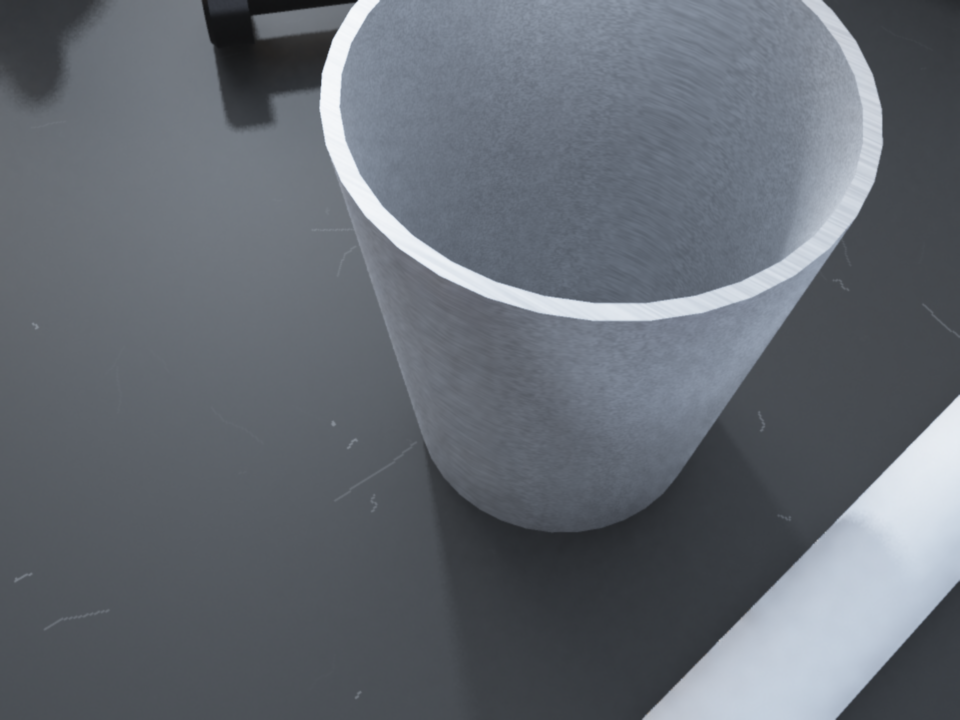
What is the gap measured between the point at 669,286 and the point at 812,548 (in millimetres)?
66

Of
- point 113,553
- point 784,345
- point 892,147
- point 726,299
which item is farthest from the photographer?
point 892,147

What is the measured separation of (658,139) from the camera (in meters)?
0.254

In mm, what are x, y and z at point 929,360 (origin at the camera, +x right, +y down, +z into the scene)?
(106, 0, 293)

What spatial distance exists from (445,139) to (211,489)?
0.303 ft

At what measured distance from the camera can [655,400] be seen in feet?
0.671

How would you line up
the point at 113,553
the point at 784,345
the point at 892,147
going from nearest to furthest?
the point at 113,553 < the point at 784,345 < the point at 892,147

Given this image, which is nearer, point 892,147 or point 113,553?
point 113,553

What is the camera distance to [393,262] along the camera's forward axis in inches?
7.47

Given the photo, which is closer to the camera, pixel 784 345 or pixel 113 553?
pixel 113 553

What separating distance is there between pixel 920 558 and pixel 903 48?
17.2 centimetres

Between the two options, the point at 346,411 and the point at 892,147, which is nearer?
the point at 346,411

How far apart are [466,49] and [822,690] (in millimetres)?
136

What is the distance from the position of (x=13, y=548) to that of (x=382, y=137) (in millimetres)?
120

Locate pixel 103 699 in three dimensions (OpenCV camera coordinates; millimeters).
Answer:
(-75, 67, 246)

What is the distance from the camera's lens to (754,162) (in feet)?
0.779

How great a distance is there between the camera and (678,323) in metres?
0.178

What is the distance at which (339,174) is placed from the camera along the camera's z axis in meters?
0.189

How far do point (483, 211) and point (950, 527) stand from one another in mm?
115

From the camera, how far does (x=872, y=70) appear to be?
34.5 centimetres

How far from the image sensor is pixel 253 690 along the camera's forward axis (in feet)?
0.811

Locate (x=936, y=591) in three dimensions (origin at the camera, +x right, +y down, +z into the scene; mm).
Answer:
(89, 45, 241)

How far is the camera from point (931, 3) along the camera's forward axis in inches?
14.18
